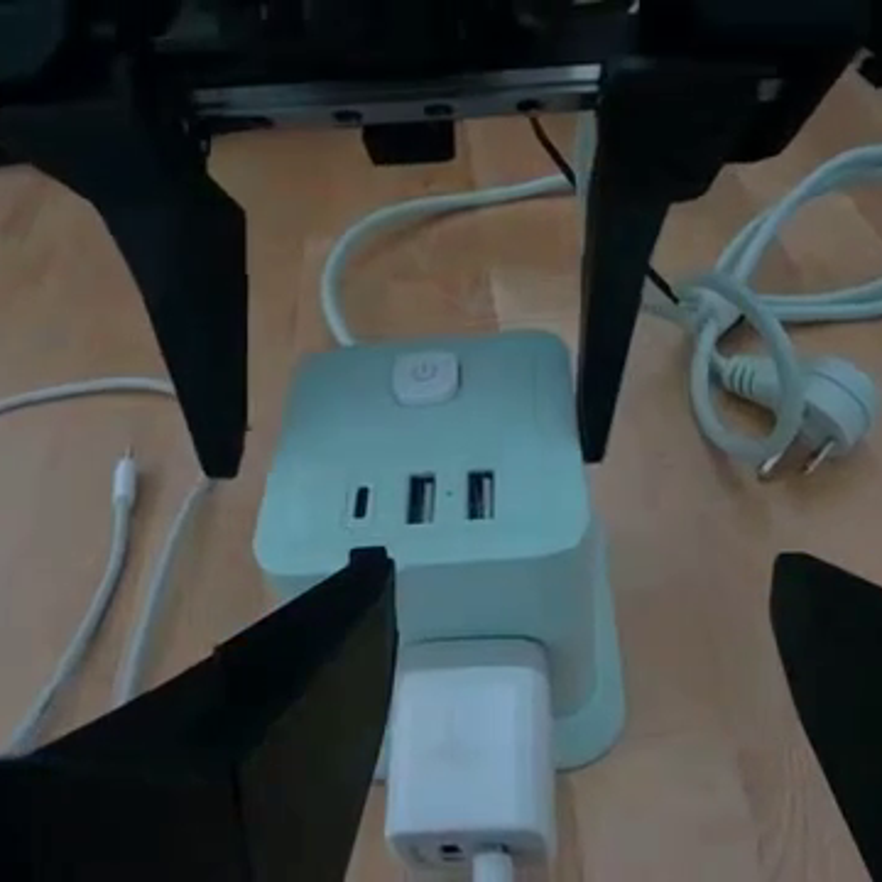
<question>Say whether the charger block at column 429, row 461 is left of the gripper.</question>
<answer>Yes</answer>
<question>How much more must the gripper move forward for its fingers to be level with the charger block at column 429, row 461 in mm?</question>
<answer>Around 59 mm</answer>
